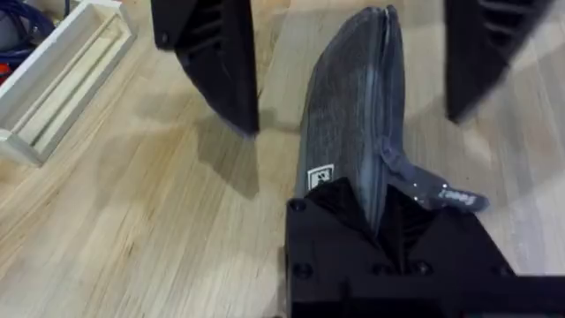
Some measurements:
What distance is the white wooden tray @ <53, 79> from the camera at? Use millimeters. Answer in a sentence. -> Measured from the camera, the white wooden tray @ <53, 79> is 312 mm away.
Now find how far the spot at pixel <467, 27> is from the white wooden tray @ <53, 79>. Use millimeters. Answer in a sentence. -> The distance separating the white wooden tray @ <53, 79> and the spot at pixel <467, 27> is roughly 348 mm.
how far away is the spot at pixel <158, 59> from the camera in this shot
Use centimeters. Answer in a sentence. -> Measured from the camera, the spot at pixel <158, 59> is 35.1 cm away.
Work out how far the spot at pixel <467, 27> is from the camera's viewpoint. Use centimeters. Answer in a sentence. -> From the lens, the spot at pixel <467, 27> is about 12.8 cm away.
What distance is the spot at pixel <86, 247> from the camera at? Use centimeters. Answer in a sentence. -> Seen from the camera, the spot at pixel <86, 247> lies at a depth of 24.5 cm.
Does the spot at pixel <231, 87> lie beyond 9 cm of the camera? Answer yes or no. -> yes
